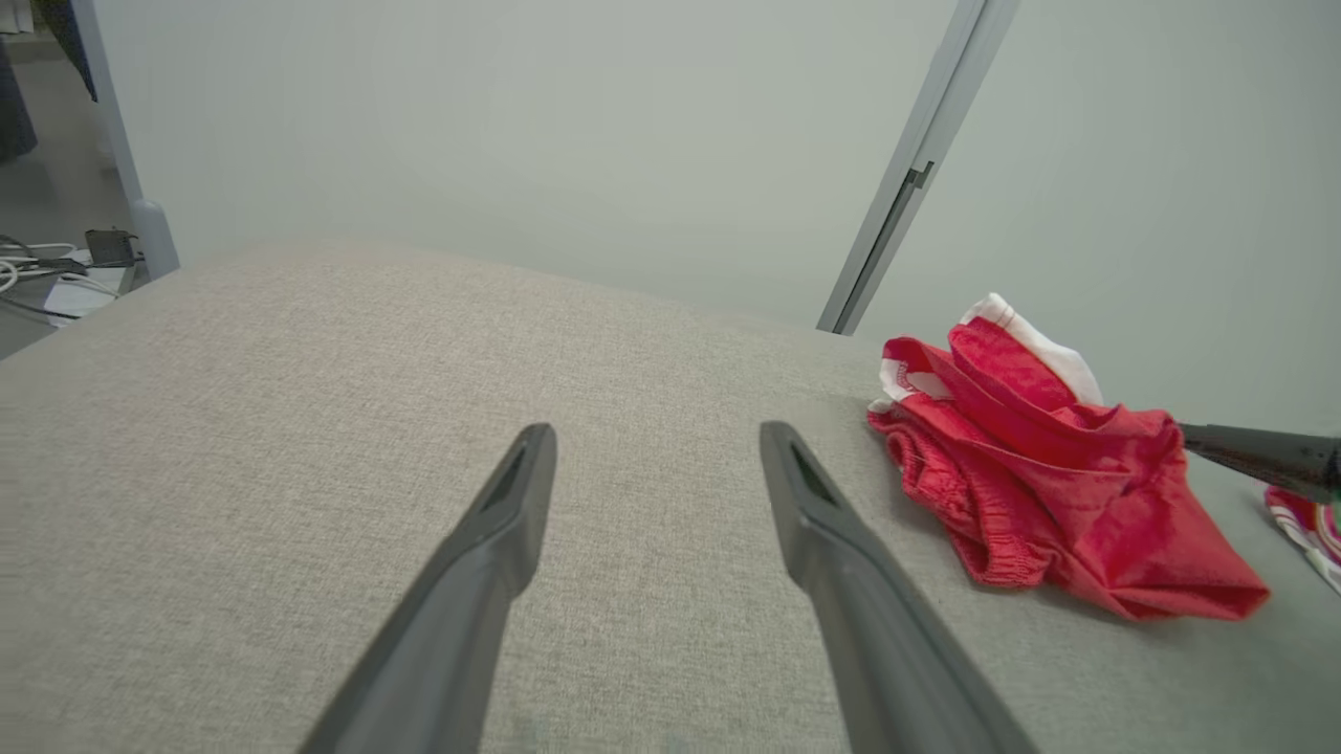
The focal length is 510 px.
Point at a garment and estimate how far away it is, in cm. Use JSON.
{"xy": [1048, 492], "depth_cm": 22.9}
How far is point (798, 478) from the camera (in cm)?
8.5
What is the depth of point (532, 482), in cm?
8.6
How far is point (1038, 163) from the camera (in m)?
0.650
